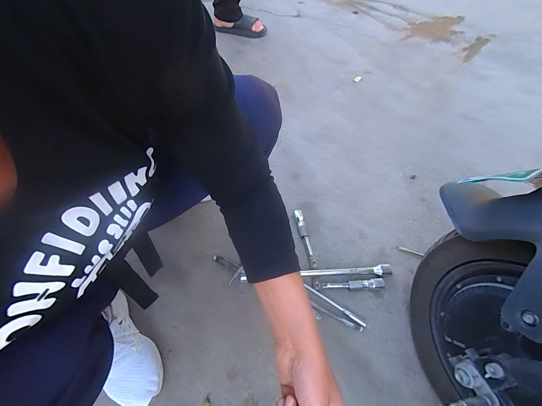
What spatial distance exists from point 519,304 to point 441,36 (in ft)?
4.43

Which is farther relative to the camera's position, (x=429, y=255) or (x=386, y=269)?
(x=386, y=269)

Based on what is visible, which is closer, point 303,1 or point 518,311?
point 518,311

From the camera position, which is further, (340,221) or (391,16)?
(391,16)

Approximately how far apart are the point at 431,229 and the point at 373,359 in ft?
1.16

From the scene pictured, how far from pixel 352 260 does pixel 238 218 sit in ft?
1.18

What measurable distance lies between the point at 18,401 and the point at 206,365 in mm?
403

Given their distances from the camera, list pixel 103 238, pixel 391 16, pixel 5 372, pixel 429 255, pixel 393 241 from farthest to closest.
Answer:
1. pixel 391 16
2. pixel 393 241
3. pixel 429 255
4. pixel 103 238
5. pixel 5 372

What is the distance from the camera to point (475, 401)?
29.9 centimetres

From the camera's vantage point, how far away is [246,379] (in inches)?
19.65

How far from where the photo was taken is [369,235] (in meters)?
0.64

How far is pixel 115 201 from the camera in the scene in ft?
0.78

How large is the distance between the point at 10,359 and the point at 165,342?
0.41 m

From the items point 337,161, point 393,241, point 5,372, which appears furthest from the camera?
point 337,161

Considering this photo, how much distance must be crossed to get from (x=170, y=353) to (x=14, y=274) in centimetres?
44.6

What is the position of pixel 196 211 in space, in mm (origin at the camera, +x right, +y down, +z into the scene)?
(-214, 24, 717)

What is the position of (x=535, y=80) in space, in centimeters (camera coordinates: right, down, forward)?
(103.0, -47.9, 98.0)

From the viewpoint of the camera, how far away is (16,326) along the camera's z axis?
0.18m

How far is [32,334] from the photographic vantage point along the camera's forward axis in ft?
0.63

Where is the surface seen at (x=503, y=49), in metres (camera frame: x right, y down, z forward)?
(1.055, -0.699, 1.141)

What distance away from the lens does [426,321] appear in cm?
49.2

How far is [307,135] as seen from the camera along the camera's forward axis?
847mm

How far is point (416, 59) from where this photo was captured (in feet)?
3.53
